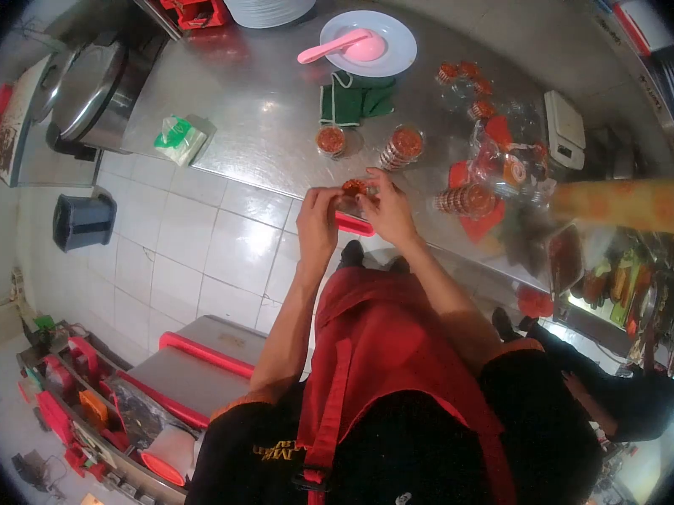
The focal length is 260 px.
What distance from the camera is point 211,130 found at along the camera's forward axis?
0.507 metres

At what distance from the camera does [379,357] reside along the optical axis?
1.023ft

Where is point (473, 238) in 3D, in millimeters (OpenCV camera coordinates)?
(313, -34, 538)

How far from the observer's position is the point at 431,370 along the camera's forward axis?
0.900 feet

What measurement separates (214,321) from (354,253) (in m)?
1.013

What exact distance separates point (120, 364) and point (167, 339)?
806 mm

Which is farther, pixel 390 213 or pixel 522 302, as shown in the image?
pixel 522 302

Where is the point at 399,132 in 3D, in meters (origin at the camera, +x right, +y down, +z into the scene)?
(0.100, -0.195, 0.381)

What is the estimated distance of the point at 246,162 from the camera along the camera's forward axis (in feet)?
1.703

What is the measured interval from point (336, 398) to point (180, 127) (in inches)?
22.47

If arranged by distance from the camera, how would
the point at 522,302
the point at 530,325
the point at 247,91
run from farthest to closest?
the point at 530,325
the point at 522,302
the point at 247,91

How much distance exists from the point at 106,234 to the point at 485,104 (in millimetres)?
2268

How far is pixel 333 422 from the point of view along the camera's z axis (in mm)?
220

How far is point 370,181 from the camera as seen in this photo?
510 mm

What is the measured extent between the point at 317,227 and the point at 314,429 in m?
0.302

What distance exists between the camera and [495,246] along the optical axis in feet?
1.775

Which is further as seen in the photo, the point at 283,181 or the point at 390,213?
the point at 283,181

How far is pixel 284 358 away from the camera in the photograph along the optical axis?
39.0cm

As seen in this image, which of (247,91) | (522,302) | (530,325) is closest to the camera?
(247,91)

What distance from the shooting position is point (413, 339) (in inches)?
13.24

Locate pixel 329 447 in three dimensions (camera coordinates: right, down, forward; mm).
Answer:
(-8, 179, 189)

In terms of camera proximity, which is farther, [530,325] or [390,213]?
[530,325]

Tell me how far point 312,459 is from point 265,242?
1399 millimetres
